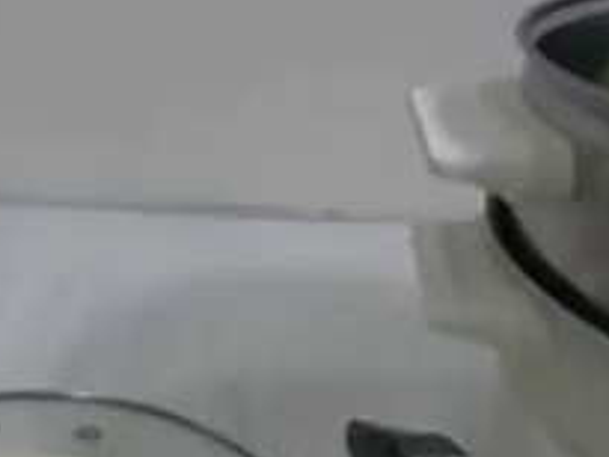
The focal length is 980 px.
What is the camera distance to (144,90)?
2.338 ft

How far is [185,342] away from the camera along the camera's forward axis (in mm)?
576

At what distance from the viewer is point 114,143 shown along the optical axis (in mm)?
728

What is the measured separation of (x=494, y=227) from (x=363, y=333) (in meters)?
0.231

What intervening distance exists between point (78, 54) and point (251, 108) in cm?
13.2

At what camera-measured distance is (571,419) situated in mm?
351

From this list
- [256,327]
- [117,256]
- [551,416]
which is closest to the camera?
[551,416]

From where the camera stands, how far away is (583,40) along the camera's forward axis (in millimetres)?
434

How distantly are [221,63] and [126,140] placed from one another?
0.305ft

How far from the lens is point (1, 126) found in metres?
0.721

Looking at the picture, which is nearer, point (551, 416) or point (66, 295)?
point (551, 416)

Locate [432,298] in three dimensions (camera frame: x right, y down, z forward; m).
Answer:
(0.044, 0.025, 0.375)

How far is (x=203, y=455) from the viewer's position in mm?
470

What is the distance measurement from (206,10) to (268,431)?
0.321 meters

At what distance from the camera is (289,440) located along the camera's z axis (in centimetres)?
50.2

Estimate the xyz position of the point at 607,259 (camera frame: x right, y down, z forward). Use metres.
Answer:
(0.090, 0.009, 0.323)

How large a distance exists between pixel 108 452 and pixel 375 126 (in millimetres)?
349

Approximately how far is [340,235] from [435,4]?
172 mm

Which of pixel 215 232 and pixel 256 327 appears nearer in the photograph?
pixel 256 327

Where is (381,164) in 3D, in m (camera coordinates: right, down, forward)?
(0.052, -0.047, 0.737)

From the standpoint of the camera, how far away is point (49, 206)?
0.742 metres

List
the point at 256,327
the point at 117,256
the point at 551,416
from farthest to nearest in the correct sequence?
the point at 117,256
the point at 256,327
the point at 551,416
